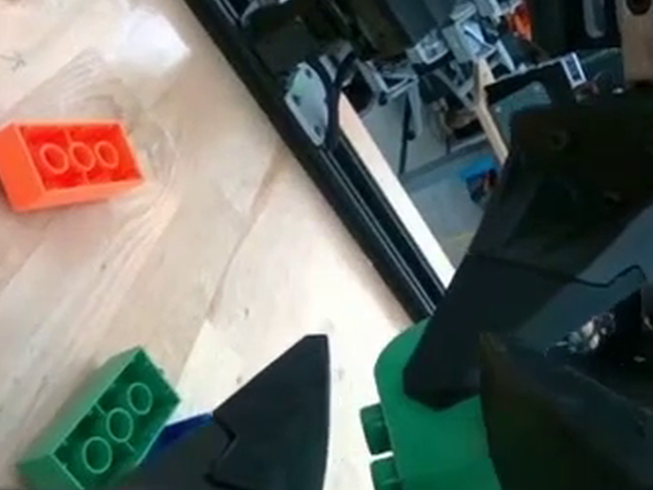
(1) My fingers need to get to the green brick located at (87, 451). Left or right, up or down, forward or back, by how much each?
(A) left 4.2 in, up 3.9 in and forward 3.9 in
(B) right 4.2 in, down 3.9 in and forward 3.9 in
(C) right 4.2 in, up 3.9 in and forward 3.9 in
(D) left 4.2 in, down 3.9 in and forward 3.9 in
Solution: D
